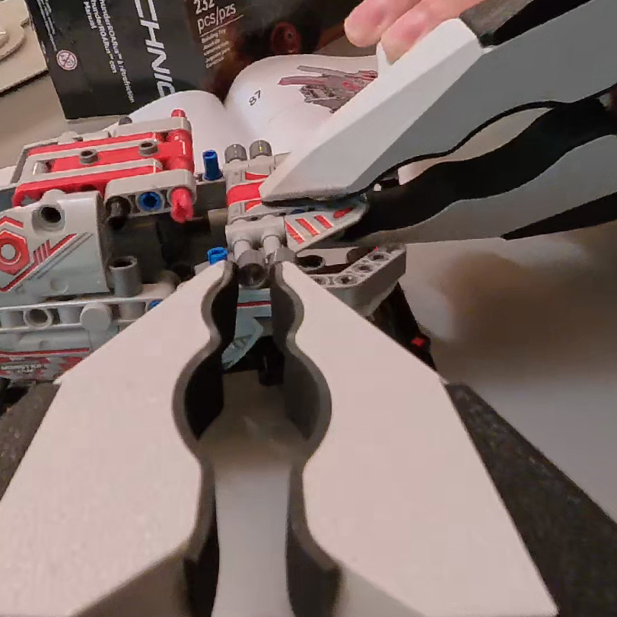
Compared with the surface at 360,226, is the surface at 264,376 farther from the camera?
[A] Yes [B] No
A
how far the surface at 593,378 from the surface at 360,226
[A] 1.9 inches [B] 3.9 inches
B
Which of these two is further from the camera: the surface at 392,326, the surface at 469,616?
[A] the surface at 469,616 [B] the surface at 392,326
B
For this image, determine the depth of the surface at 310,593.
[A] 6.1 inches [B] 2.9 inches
B
